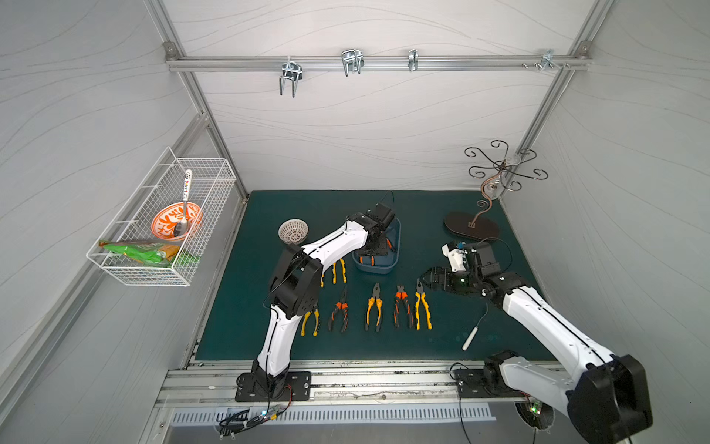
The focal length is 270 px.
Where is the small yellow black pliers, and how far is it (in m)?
(420, 295), 0.914 m
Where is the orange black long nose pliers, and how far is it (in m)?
(339, 306), 0.888 m
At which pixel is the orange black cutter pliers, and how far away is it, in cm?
(401, 295), 91.4 cm
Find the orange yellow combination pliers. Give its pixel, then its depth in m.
(376, 297), 0.908 m
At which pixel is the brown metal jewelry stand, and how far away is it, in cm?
(460, 223), 111.0 cm
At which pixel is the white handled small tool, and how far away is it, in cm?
(475, 329), 84.1 cm
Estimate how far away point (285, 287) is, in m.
0.557
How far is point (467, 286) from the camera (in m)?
0.699
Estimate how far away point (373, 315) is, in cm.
87.3
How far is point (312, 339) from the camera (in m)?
0.835
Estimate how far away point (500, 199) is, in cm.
128.7
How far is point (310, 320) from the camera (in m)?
0.871
